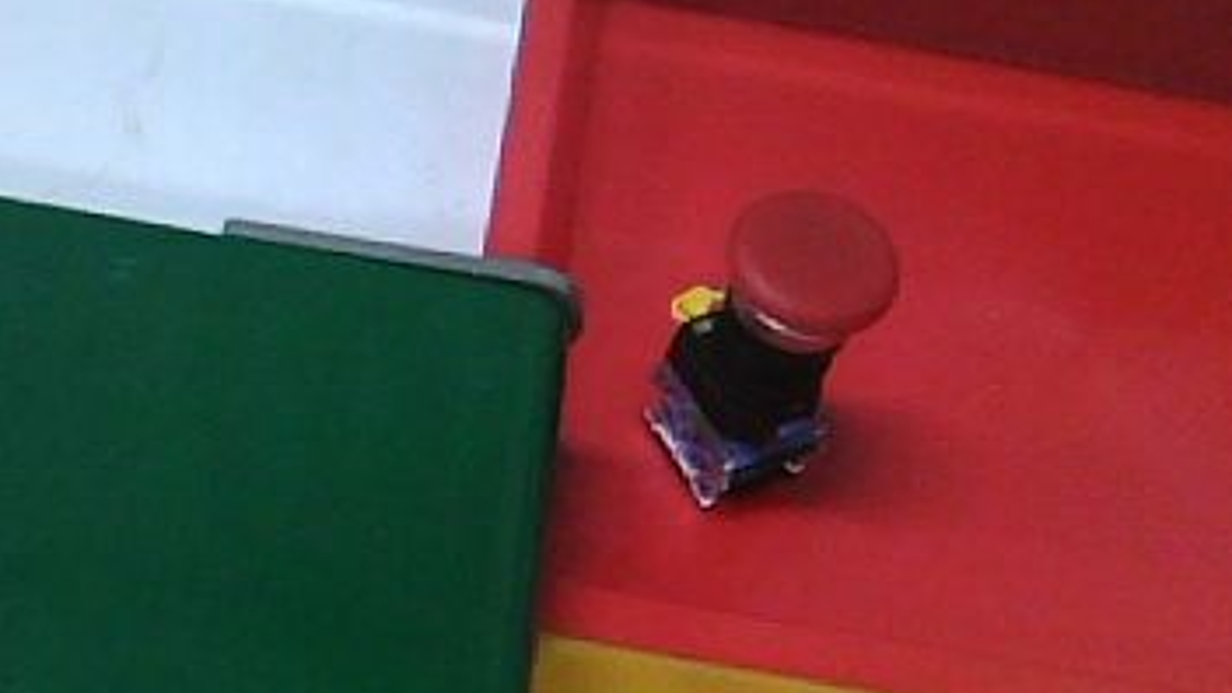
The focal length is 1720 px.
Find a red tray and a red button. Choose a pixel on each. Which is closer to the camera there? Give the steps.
Red tray: at (1163, 477), depth: about 44.5 cm
Red button: at (813, 253), depth: about 37.2 cm
Compare the depths: 37.2 < 44.5
Answer: red button
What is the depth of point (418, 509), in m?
0.34
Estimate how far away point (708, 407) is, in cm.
41.1
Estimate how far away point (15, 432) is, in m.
0.34
